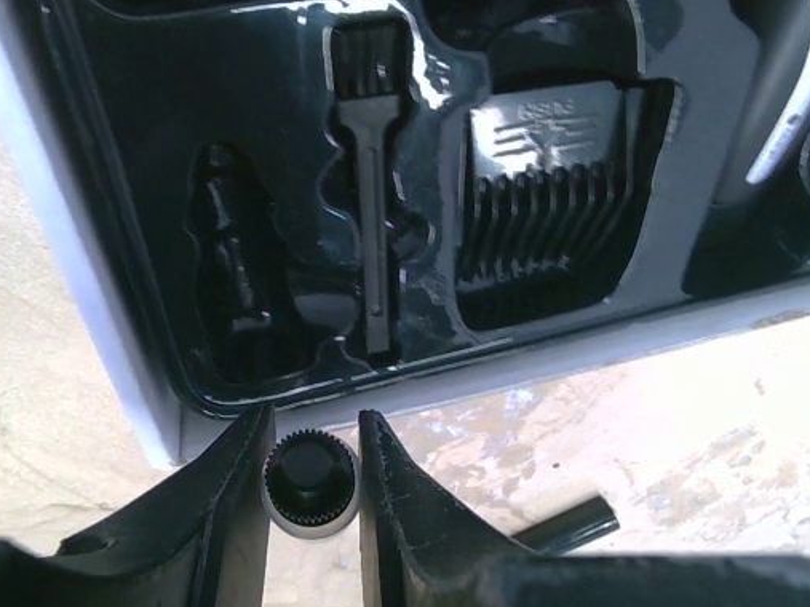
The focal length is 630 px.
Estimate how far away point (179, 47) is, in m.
0.104
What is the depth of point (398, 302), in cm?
15.2
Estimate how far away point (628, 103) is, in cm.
14.1
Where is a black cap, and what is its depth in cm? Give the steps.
Location: (310, 470)
Opposite edges: (279, 510), (344, 444)
Span in the image = √((344 - 279)² + (510 - 444)²) = 93 px
Real span ≈ 1.7 cm
Distance = focal length × real span / span in the image = 630 × 1.7 / 93 = 11.5 cm
